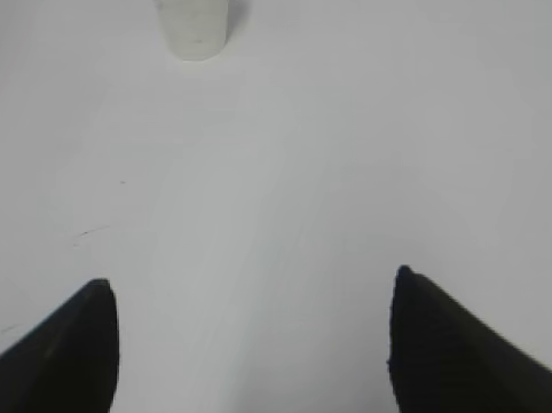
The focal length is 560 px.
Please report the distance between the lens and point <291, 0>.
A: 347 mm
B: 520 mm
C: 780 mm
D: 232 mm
B
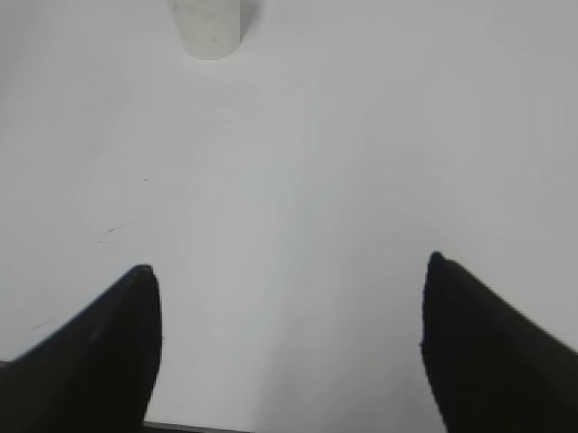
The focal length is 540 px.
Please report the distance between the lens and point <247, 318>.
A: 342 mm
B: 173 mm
A
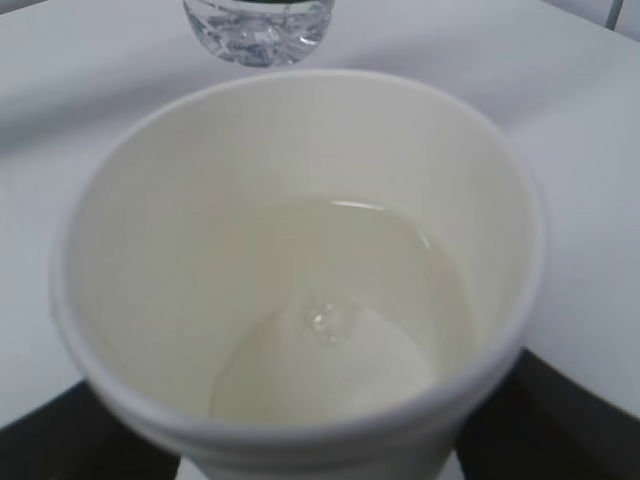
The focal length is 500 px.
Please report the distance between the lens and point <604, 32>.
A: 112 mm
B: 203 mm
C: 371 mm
C
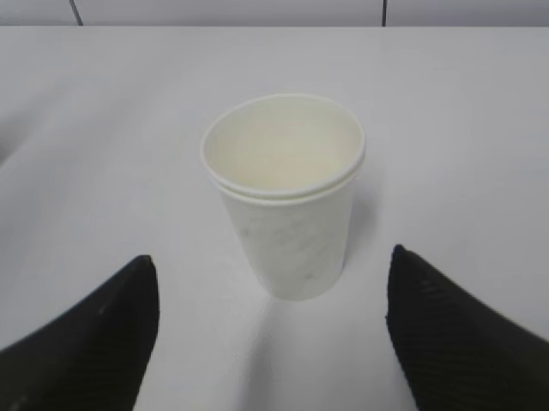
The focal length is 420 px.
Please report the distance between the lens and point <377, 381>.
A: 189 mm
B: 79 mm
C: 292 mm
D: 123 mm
A
